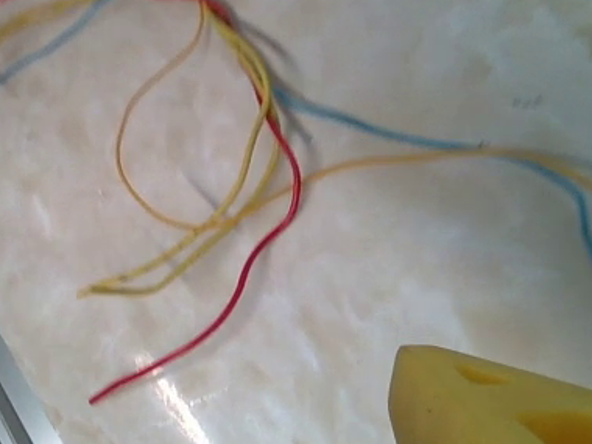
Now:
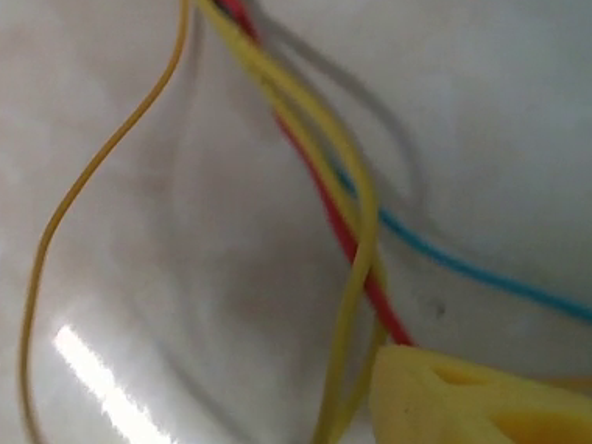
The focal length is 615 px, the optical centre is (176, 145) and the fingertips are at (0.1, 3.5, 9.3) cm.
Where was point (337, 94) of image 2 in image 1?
[268, 50]
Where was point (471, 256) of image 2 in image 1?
[322, 111]
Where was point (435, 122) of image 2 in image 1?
[311, 58]
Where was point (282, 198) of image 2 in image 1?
[243, 100]
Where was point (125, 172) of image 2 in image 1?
[173, 97]
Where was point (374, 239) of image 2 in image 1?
[271, 99]
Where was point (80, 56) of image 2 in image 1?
[155, 48]
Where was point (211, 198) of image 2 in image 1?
[211, 105]
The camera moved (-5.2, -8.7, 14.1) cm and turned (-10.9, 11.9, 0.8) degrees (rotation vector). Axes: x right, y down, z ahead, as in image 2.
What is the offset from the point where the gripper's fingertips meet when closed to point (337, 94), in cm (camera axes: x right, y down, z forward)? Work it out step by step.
In image 1: (268, 50)
Lens distortion: small
Without the rotation = (268, 50) rotated by (10.9, -11.9, -0.8) degrees = (138, -74)
Parallax in x = 138 - 337 = -199 px
Pixels from centre = 138 - 176 = -38 px
Depth = (focal length * move right - pixels from centre * move ahead) / parallax = (615 * (-5.2) - (-38) * 14.1) / (-199) = (-3198 - (-535.8)) / (-199) = -2662.2 / (-199) = 13.4 cm
Right of the camera = (x - centre x) * depth / focal length = (337 - 176) * 13.4 / 615 = 3.5 cm
Down from the camera = (y - centre y) * depth / focal length = (94 - 145) * 13.4 / 615 = -1.1 cm
From the fingertips = (right, down, depth) - fingertips = (3.5, -1.1, 13.4) - (0.1, 3.5, 9.3) = (3.4, -4.6, 4.1) cm
Between the fingers? no
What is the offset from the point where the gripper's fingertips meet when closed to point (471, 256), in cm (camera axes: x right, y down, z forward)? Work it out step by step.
In image 1: (322, 111)
Lens distortion: small
Without the rotation = (322, 111) rotated by (10.9, -11.9, -0.8) degrees = (192, -8)
Parallax in x = 192 - 471 = -279 px
Pixels from centre = 192 - 176 = 16 px
Depth = (focal length * move right - pixels from centre * move ahead) / parallax = (615 * (-5.2) - 16 * 14.1) / (-279) = (-3198 - 225.6) / (-279) = -3423.6 / (-279) = 12.3 cm
Right of the camera = (x - centre x) * depth / focal length = (471 - 176) * 12.3 / 615 = 5.9 cm
Down from the camera = (y - centre y) * depth / focal length = (256 - 145) * 12.3 / 615 = 2.2 cm
From the fingertips = (right, down, depth) - fingertips = (5.9, 2.2, 12.3) - (0.1, 3.5, 9.3) = (5.8, -1.3, 3.0) cm
Between the fingers? no
